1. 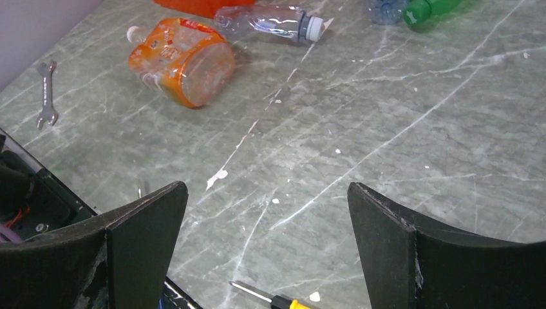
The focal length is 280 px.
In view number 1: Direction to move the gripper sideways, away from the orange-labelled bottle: right.
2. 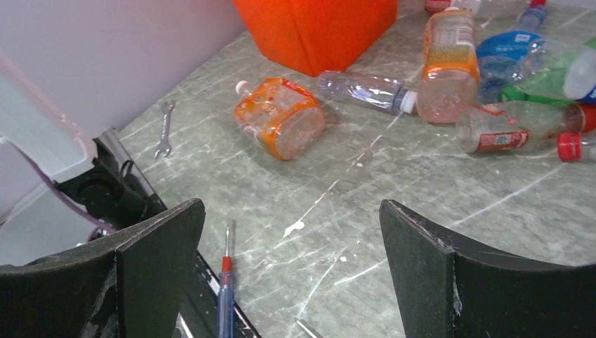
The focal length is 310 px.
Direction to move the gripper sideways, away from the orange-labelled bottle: left.
